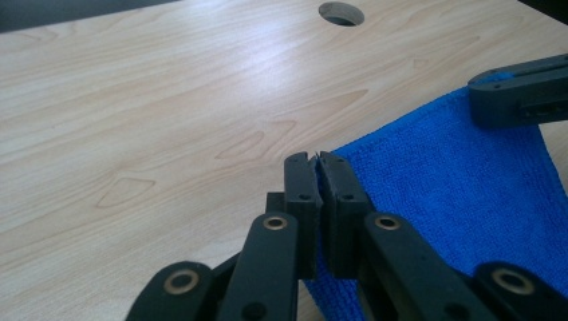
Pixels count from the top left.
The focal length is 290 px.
The point at column 106, row 277 appears at a camera distance of 13.5 centimetres.
In this image, the depth of the point at column 15, row 63 is roughly 20.9 centimetres.
Seen from the camera, the point at column 458, row 26 lies at a depth of 31.7 centimetres.
Comparing how far the point at column 142, row 24 and the point at column 342, row 126 are from the camera, the nearer is the point at column 342, row 126.
Looking through the camera, the point at column 189, row 64 is about 23.0 centimetres away.
The depth of the point at column 8, row 123 is 17.9 centimetres.
